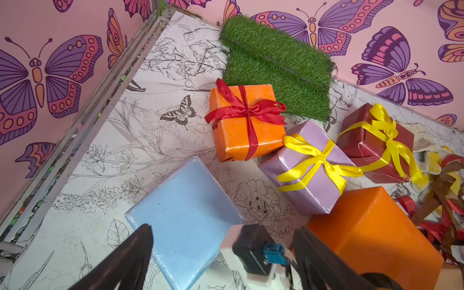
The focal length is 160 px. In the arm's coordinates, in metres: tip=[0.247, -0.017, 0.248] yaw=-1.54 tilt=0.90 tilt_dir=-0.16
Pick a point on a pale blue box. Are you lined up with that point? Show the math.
Pale blue box: at (186, 213)
Where the gripper would land if it went straight down: (199, 224)
Gap right in the picture ~ -0.021 m
Gap up in the picture ~ 0.015 m
Picture right, in the arm's axes = (cos(yaw), sin(yaw)) = (cos(-1.54), sin(-1.54)) = (0.031, -1.000)
Picture up, in the arm's axes = (-sin(yaw), cos(yaw)) = (1.000, 0.031)
Move = gap right * picture right + gap up * picture up = -0.021 * (0.031, -1.000) + 0.015 * (1.000, 0.031) = (0.014, 0.021) m
Goal = tip + move = (0.247, -0.017) + (0.014, 0.021) = (0.261, 0.004) m
Length of the move = sqrt(0.014**2 + 0.021**2) = 0.025 m
Lined up (within 0.02 m)? 0.025 >= 0.02, so no
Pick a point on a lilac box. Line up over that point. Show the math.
Lilac box: at (308, 190)
Where the gripper would land if it went straight down: (199, 224)
Gap right in the picture ~ 0.195 m
Gap up in the picture ~ 0.050 m
Picture right, in the arm's axes = (cos(yaw), sin(yaw)) = (cos(-1.54), sin(-1.54)) = (0.031, -1.000)
Picture up, in the arm's axes = (-sin(yaw), cos(yaw)) = (1.000, 0.031)
Move = gap right * picture right + gap up * picture up = 0.195 * (0.031, -1.000) + 0.050 * (1.000, 0.031) = (0.056, -0.193) m
Goal = tip + move = (0.247, -0.017) + (0.056, -0.193) = (0.303, -0.210) m
Length of the move = sqrt(0.056**2 + (-0.193)**2) = 0.201 m
Lined up before the move (within 0.02 m)? 0.201 >= 0.02, so no
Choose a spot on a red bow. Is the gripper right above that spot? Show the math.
Red bow: at (247, 110)
Where the gripper would land if it went straight down: (199, 224)
Gap right in the picture ~ 0.083 m
Gap up in the picture ~ 0.191 m
Picture right, in the arm's axes = (cos(yaw), sin(yaw)) = (cos(-1.54), sin(-1.54)) = (0.031, -1.000)
Picture up, in the arm's axes = (-sin(yaw), cos(yaw)) = (1.000, 0.031)
Move = gap right * picture right + gap up * picture up = 0.083 * (0.031, -1.000) + 0.191 * (1.000, 0.031) = (0.194, -0.077) m
Goal = tip + move = (0.247, -0.017) + (0.194, -0.077) = (0.441, -0.094) m
Length of the move = sqrt(0.194**2 + (-0.077)**2) = 0.209 m
Lined up (within 0.02 m)? 0.209 >= 0.02, so no
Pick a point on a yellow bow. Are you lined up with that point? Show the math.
Yellow bow: at (323, 160)
Where the gripper would land if it went straight down: (199, 224)
Gap right in the picture ~ 0.230 m
Gap up in the picture ~ 0.101 m
Picture right, in the arm's axes = (cos(yaw), sin(yaw)) = (cos(-1.54), sin(-1.54)) = (0.031, -1.000)
Picture up, in the arm's axes = (-sin(yaw), cos(yaw)) = (1.000, 0.031)
Move = gap right * picture right + gap up * picture up = 0.230 * (0.031, -1.000) + 0.101 * (1.000, 0.031) = (0.108, -0.227) m
Goal = tip + move = (0.247, -0.017) + (0.108, -0.227) = (0.355, -0.244) m
Length of the move = sqrt(0.108**2 + (-0.227)**2) = 0.251 m
Lined up (within 0.02 m)? 0.251 >= 0.02, so no
